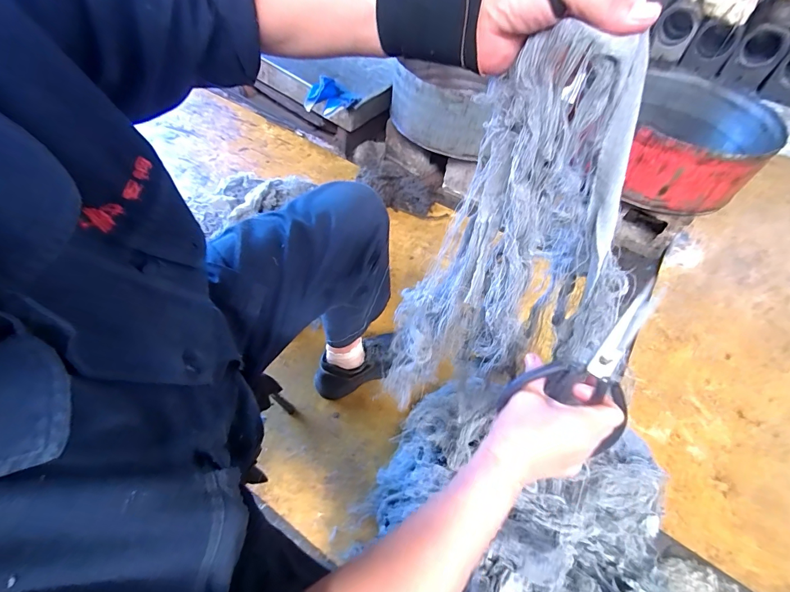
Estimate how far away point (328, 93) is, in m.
1.266
